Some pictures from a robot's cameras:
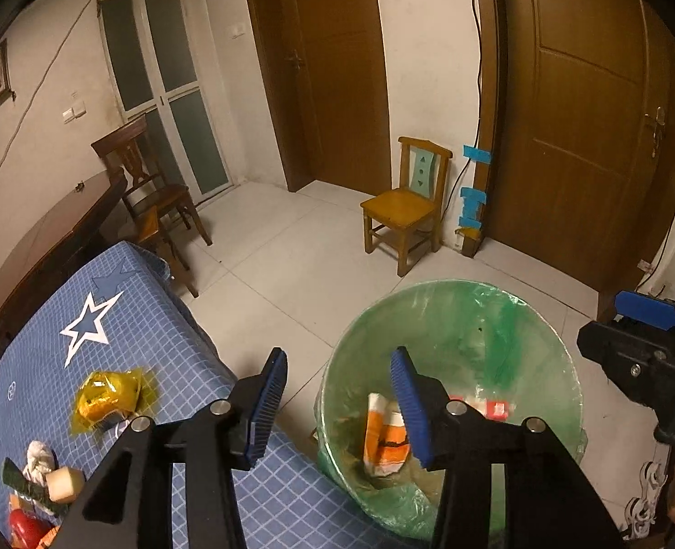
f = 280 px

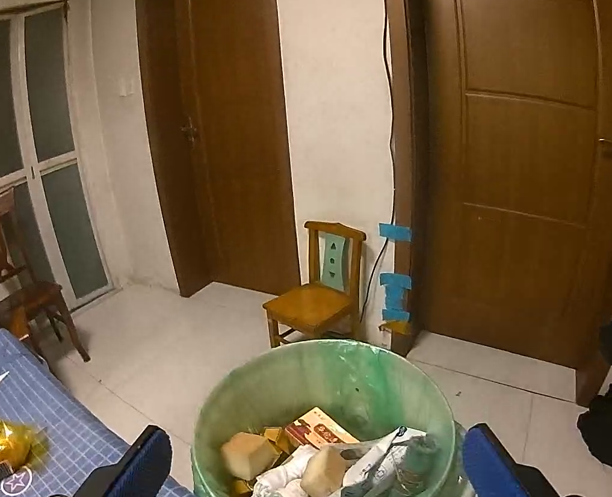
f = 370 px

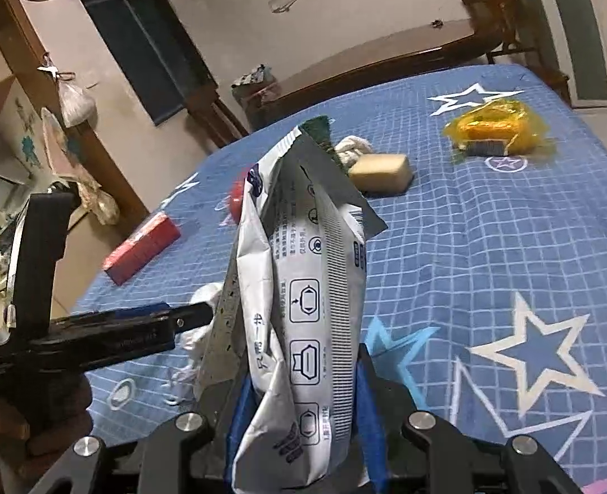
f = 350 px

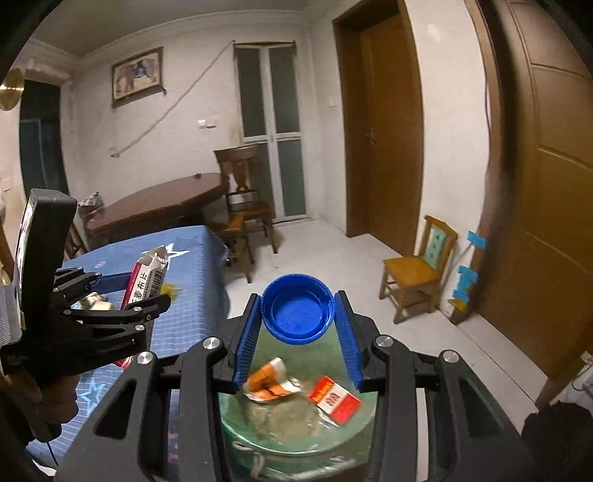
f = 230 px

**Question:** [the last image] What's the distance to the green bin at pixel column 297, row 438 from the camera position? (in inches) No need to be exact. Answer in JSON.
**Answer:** {"answer_in": 10}

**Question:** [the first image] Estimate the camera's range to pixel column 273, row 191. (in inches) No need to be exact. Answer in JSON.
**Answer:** {"answer_in": 79}

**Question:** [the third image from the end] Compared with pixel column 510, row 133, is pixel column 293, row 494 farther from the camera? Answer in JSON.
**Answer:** {"answer": false}

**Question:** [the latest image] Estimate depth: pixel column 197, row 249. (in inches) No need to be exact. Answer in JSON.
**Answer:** {"answer_in": 22}

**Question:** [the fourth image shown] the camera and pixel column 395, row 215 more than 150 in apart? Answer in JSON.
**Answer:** {"answer": false}

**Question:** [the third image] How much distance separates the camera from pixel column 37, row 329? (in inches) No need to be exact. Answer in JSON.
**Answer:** {"answer_in": 6}

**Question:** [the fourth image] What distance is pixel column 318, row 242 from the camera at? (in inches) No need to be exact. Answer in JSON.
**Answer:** {"answer_in": 82}

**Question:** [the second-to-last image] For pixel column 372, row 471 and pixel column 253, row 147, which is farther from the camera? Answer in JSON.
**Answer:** {"answer": "pixel column 253, row 147"}

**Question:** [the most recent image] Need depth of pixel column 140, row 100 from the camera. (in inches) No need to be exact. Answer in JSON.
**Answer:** {"answer_in": 59}

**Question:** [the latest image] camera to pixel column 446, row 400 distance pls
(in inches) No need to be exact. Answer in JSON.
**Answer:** {"answer_in": 2}

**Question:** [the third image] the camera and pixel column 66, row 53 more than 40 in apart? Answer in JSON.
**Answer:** {"answer": true}

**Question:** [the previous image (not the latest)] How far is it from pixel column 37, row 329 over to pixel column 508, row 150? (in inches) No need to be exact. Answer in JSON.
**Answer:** {"answer_in": 15}

